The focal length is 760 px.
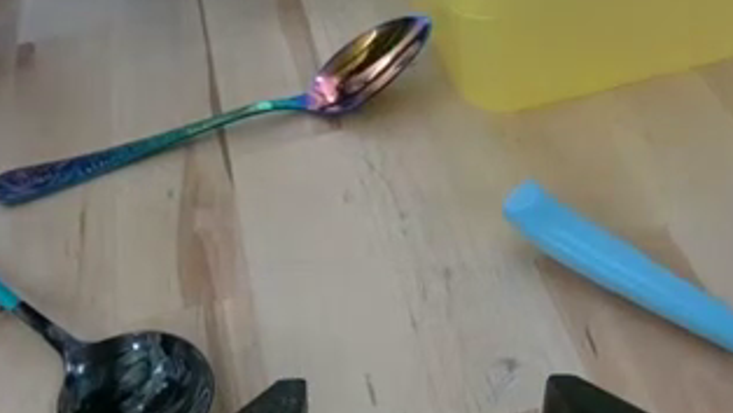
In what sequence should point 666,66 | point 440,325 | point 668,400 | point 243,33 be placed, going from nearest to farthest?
point 668,400
point 440,325
point 666,66
point 243,33

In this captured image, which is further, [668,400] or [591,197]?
[591,197]

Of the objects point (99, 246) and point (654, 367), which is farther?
point (99, 246)

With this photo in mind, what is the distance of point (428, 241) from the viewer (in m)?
0.246

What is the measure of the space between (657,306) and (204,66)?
0.678ft

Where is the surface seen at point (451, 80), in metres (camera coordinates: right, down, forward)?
(0.032, -0.047, 0.294)

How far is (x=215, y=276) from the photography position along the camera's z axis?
0.246 metres

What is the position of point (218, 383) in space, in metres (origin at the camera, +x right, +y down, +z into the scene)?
(-0.044, 0.052, 0.219)

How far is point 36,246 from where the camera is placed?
26.6cm

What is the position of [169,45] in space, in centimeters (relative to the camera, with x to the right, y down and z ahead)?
(-8.7, -7.0, 33.8)

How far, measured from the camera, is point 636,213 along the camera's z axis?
0.801 ft

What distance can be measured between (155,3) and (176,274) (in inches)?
6.53

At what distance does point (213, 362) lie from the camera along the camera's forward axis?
8.83 inches

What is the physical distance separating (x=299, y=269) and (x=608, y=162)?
111 mm

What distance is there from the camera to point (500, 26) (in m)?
0.251

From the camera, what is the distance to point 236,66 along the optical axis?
32.2 centimetres

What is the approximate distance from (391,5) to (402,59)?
0.210 feet

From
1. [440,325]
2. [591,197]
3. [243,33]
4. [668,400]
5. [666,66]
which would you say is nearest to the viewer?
[668,400]

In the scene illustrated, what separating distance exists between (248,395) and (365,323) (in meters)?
0.041

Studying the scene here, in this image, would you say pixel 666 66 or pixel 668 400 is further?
pixel 666 66

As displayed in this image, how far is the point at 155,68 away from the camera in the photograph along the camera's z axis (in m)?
0.327

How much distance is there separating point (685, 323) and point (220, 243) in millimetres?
147

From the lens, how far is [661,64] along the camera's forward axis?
0.280 m
